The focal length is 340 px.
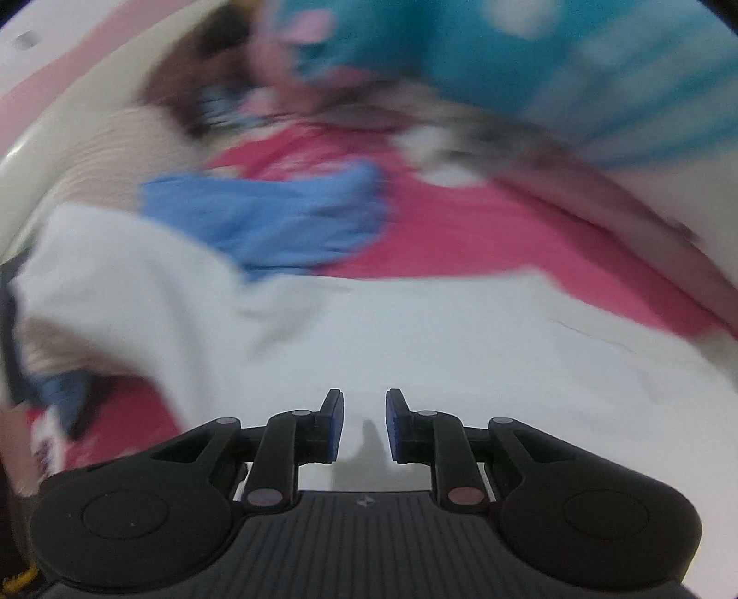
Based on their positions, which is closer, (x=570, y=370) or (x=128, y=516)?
(x=128, y=516)

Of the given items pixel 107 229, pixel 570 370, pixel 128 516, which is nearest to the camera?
pixel 128 516

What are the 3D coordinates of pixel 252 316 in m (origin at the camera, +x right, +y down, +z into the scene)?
(-0.116, 0.009, 0.332)

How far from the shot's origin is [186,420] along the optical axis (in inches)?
10.80

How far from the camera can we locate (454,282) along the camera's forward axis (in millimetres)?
307

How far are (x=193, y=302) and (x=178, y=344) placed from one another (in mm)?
49

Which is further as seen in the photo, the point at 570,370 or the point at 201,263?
the point at 201,263

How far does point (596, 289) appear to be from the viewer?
0.812 feet

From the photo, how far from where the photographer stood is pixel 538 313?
0.258 metres

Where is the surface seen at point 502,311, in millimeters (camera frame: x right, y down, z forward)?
(110, 4, 268)

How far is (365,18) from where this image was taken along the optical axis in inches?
9.20

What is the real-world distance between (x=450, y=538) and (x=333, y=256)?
32.8 cm

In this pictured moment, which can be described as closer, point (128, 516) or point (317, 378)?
point (128, 516)

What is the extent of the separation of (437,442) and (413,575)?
0.043 metres

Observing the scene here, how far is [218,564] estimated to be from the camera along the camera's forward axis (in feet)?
0.122

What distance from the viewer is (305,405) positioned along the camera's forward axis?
287 mm

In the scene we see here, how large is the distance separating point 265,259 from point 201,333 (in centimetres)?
10.2

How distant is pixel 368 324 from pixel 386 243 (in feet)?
0.341

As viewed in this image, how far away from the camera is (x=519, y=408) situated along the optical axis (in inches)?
8.78

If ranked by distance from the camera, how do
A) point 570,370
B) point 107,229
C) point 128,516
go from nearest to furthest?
point 128,516 < point 570,370 < point 107,229

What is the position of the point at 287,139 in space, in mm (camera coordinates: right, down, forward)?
(-144, -297, 548)

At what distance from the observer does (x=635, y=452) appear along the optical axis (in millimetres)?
169

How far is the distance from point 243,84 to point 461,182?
0.460 metres
